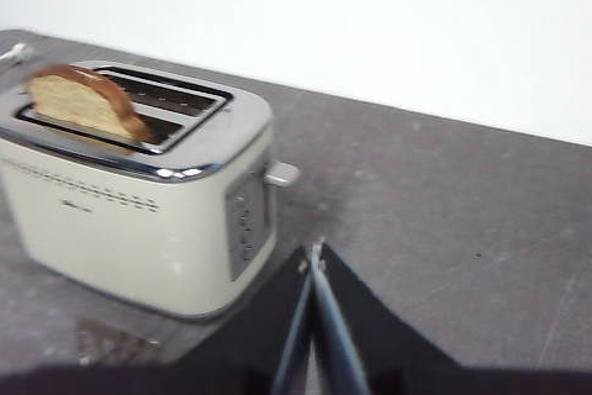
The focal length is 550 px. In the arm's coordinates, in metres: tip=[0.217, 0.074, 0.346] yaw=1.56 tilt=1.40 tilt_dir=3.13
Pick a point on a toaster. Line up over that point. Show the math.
Toaster: pixel (162, 224)
Where the gripper would land: below the picture
Gap right in the picture: about -0.111 m
Gap up in the picture: about 0.261 m
Picture right, in the arm's axes = (cos(yaw), sin(yaw)) = (cos(1.56), sin(1.56)) = (0.011, 1.000)
Picture up, in the arm's axes = (-sin(yaw), cos(yaw)) = (-1.000, 0.011)
Move = gap right * picture right + gap up * picture up = -0.111 * (0.011, 1.000) + 0.261 * (-1.000, 0.011) = (-0.262, -0.108) m
Target = tip + move = (0.217, 0.074) + (-0.262, -0.108) = (-0.045, -0.034) m
Length of the move = sqrt((-0.262)^2 + (-0.108)^2) = 0.283 m
Lined up before the move (within 0.02 m)? 0.283 >= 0.02, so no
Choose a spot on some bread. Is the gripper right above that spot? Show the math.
Bread: pixel (69, 94)
Where the gripper would land: below the picture
Gap right in the picture: about -0.196 m
Gap up in the picture: about 0.326 m
Picture right, in the arm's axes = (cos(yaw), sin(yaw)) = (cos(1.56), sin(1.56)) = (0.011, 1.000)
Picture up, in the arm's axes = (-sin(yaw), cos(yaw)) = (-1.000, 0.011)
Move = gap right * picture right + gap up * picture up = -0.196 * (0.011, 1.000) + 0.326 * (-1.000, 0.011) = (-0.328, -0.192) m
Target = tip + move = (0.217, 0.074) + (-0.328, -0.192) = (-0.111, -0.118) m
Length of the move = sqrt((-0.328)^2 + (-0.192)^2) = 0.380 m
Lined up (within 0.02 m)? 0.380 >= 0.02, so no
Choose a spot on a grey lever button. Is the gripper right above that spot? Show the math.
Grey lever button: pixel (283, 174)
Where the gripper would land: below the picture
Gap right in the picture: about -0.017 m
Gap up in the picture: about 0.324 m
Picture right, in the arm's axes = (cos(yaw), sin(yaw)) = (cos(1.56), sin(1.56)) = (0.011, 1.000)
Picture up, in the arm's axes = (-sin(yaw), cos(yaw)) = (-1.000, 0.011)
Move = gap right * picture right + gap up * picture up = -0.017 * (0.011, 1.000) + 0.324 * (-1.000, 0.011) = (-0.324, -0.013) m
Target = tip + move = (0.217, 0.074) + (-0.324, -0.013) = (-0.107, 0.061) m
Length of the move = sqrt((-0.324)^2 + (-0.013)^2) = 0.324 m
Lined up (within 0.02 m)? 0.324 >= 0.02, so no
